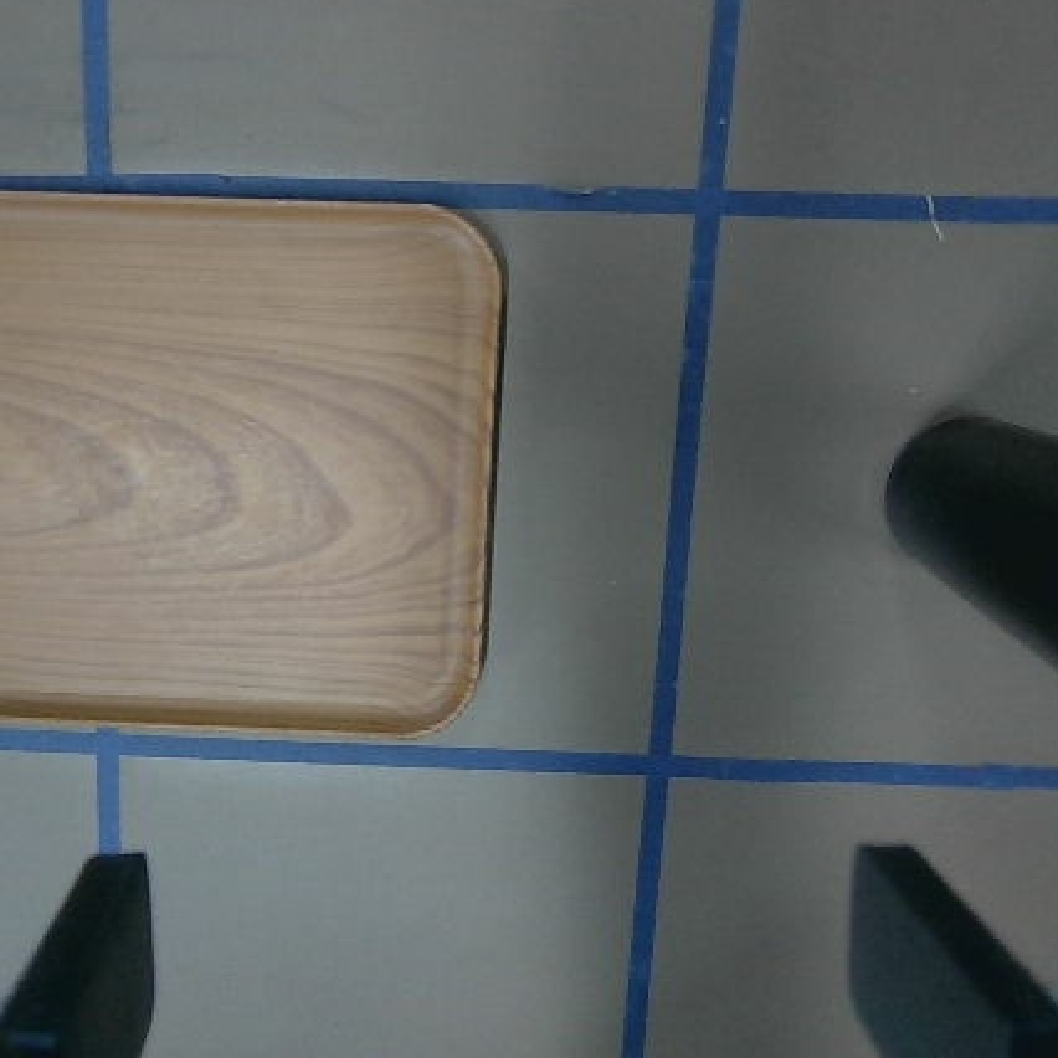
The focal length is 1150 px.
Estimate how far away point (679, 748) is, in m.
0.49
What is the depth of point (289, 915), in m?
0.52
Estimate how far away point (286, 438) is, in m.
0.47
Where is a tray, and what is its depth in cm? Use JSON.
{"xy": [108, 460], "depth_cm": 47.5}
